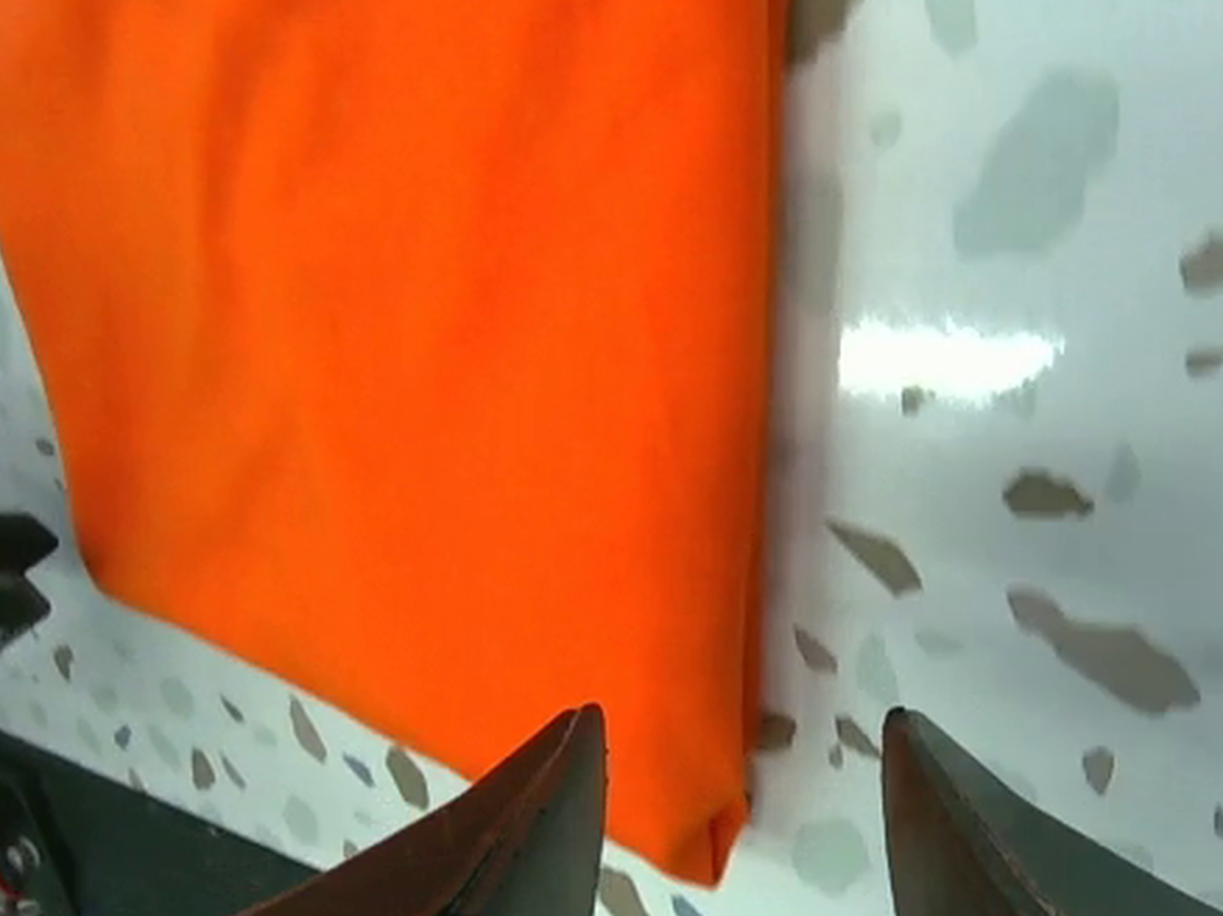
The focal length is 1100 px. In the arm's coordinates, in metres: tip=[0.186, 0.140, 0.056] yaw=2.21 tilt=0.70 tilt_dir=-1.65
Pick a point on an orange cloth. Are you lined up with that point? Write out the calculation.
Orange cloth: pixel (378, 202)
Where the gripper would land if it went straight down: (892, 603)
Offset right in the picture: about -0.096 m
Offset up in the picture: about 0.060 m
Picture right, in the arm's axes = (cos(yaw), sin(yaw)) = (cos(2.21), sin(2.21)) = (-0.597, 0.803)
Picture up, in the arm's axes = (-sin(yaw), cos(yaw)) = (-0.803, -0.597)
Move = offset right * picture right + offset up * picture up = -0.096 * (-0.597, 0.803) + 0.060 * (-0.803, -0.597) = (0.009, -0.113) m
New position = tip + move = (0.186, 0.140) + (0.009, -0.113) = (0.195, 0.027) m
Distance to move = sqrt(0.009^2 + (-0.113)^2) = 0.113 m
Lined up (within 0.02 m)? 0.113 >= 0.02, so no
